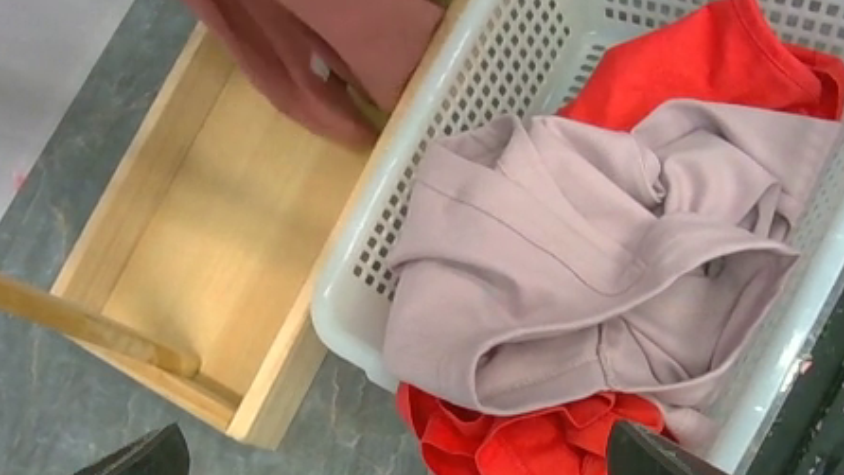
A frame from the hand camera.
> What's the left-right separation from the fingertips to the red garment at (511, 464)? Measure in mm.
Right: 57 mm
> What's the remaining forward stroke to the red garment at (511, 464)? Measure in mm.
112 mm
